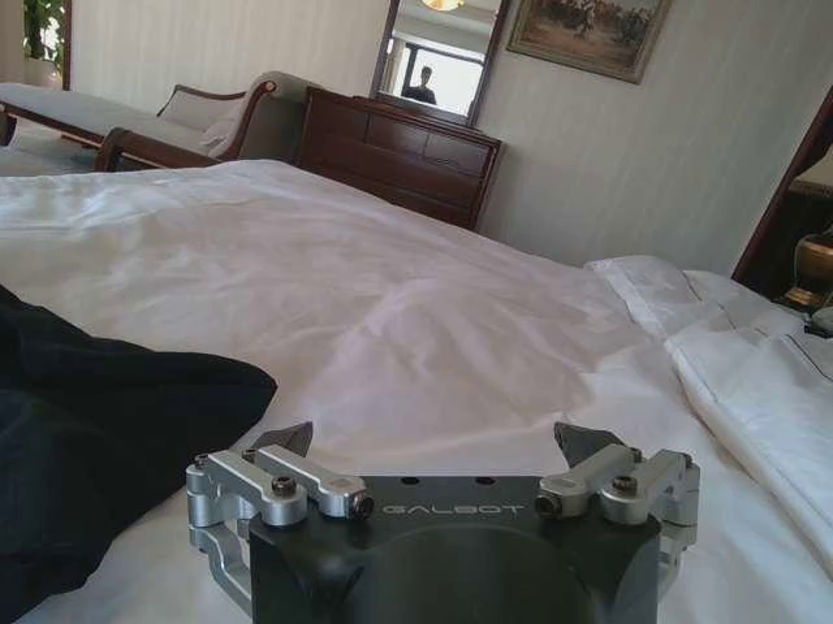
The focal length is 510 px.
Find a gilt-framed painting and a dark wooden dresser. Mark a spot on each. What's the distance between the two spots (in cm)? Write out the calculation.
Gilt-framed painting: at (605, 38), depth ≈ 287.3 cm
Dark wooden dresser: at (430, 165), depth ≈ 286.3 cm
Difference across the image ≈ 124.2 cm
Depth difference = 287.3 - 286.3 = 1.0 cm
Distance = √(difference across the image² + depth difference²) = √(124.2² + 1.0²) = 124.2 cm
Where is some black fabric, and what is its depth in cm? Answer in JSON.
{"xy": [106, 419], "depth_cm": 36.1}
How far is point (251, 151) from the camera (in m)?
2.96
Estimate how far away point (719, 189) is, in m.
2.96
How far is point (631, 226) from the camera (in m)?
3.14
